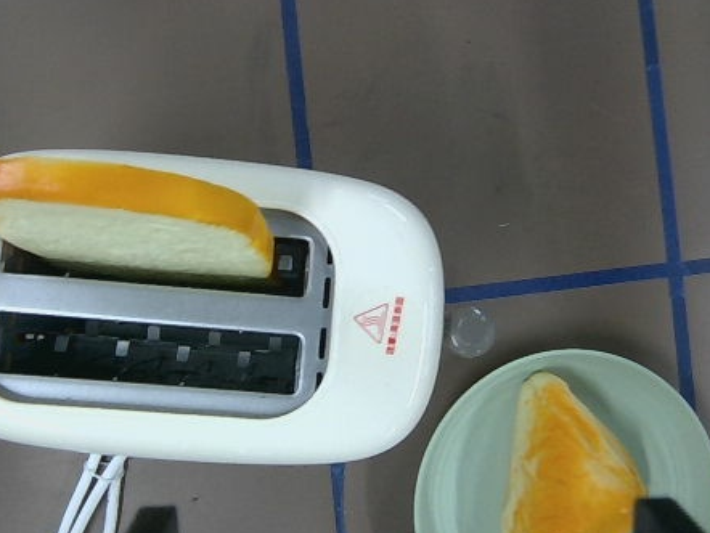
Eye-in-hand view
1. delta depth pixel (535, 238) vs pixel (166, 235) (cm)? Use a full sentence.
Taking pixel (166, 235) as the reference, pixel (535, 238) is farther away by 23.1 cm.
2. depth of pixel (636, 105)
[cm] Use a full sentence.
Pixel (636, 105) appears at a camera distance of 50.2 cm.
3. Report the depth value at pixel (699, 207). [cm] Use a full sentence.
The range from the camera to pixel (699, 207) is 50.7 cm.
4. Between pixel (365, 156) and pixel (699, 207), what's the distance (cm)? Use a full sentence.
The direct distance between pixel (365, 156) and pixel (699, 207) works out to 22.9 cm.
